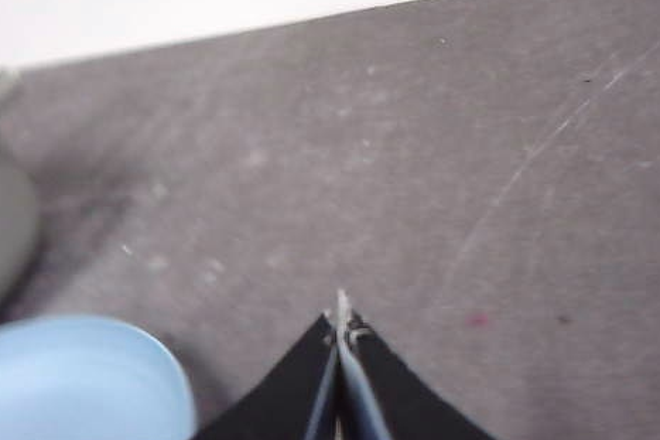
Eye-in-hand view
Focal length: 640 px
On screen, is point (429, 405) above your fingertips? no
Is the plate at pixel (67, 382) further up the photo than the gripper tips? no
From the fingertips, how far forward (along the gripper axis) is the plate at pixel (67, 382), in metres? 0.144 m
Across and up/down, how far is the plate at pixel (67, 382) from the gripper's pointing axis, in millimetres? left: 133 mm, down: 121 mm
